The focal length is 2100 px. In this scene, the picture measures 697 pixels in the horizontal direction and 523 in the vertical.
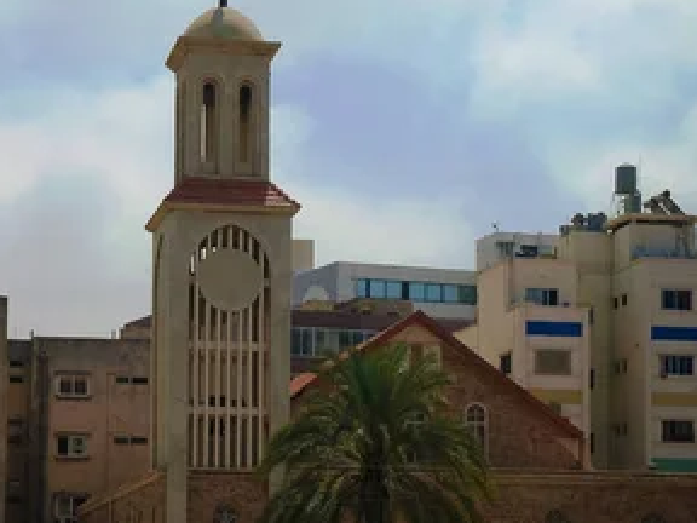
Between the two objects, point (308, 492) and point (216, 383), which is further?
point (216, 383)

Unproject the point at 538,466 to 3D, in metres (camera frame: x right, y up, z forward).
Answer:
(6.04, -6.50, 67.46)

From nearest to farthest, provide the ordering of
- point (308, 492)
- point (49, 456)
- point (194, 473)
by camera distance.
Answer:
point (308, 492) → point (194, 473) → point (49, 456)

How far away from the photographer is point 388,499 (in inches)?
1986

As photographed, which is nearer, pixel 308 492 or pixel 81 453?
pixel 308 492

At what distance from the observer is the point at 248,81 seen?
210ft

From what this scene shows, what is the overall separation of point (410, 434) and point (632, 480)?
15.6 metres

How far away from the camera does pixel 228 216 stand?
6283 centimetres

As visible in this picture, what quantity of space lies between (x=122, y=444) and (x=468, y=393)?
16.9 meters

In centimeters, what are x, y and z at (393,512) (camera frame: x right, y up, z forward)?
(107, -600, 5065)

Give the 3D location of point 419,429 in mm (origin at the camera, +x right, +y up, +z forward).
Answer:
(1712, -4044, 50824)

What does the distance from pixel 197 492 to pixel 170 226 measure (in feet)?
27.1

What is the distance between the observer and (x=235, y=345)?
205ft

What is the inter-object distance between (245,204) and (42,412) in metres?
19.8

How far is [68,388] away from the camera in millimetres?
78838

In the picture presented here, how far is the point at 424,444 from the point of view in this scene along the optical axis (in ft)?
167

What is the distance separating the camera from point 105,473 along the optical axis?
78.3 metres

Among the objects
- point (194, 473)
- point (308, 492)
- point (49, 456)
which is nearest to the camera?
point (308, 492)

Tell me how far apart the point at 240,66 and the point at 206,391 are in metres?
9.96

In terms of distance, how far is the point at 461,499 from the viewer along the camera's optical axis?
1997 inches

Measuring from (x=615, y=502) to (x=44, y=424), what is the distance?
80.2ft

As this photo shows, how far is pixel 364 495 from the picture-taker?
166ft

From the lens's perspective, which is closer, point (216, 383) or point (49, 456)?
point (216, 383)
